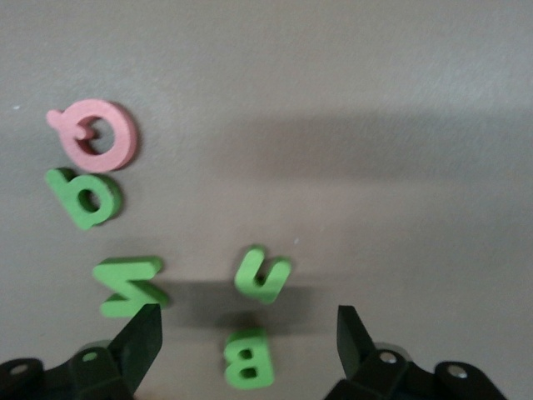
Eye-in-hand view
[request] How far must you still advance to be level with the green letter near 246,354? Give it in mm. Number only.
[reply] 8
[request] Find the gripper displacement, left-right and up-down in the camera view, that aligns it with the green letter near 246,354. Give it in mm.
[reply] left by 2, down by 20
